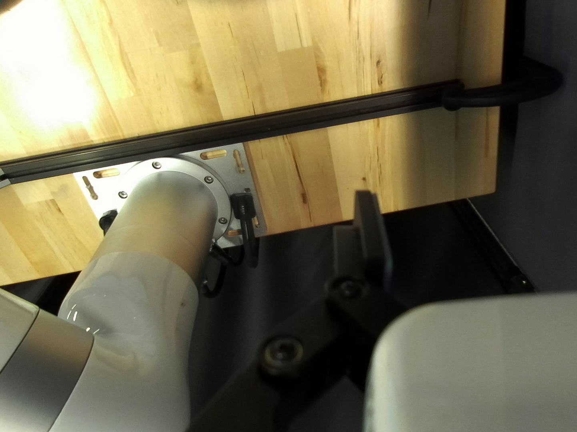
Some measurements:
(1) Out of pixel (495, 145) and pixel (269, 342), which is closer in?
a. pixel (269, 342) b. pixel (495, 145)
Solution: a
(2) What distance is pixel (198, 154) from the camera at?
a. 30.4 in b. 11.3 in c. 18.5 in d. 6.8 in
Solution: c
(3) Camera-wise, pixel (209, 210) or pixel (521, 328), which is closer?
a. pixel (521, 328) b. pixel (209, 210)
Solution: a
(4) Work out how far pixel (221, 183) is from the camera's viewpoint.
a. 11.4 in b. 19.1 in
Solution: b
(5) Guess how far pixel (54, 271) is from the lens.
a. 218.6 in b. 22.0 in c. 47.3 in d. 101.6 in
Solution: b
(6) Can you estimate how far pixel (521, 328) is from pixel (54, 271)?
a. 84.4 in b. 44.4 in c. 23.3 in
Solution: c
